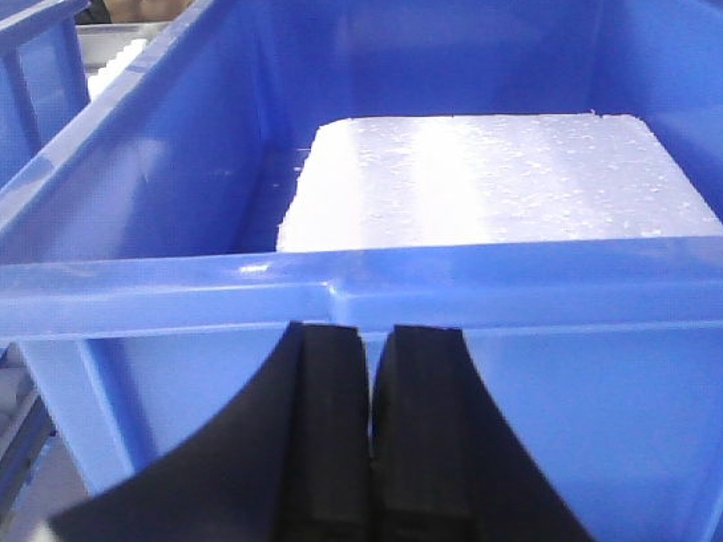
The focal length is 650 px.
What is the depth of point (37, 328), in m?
0.175
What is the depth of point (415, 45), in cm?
59.5
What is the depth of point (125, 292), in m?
0.170
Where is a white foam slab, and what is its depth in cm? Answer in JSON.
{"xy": [503, 183], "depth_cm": 40.4}
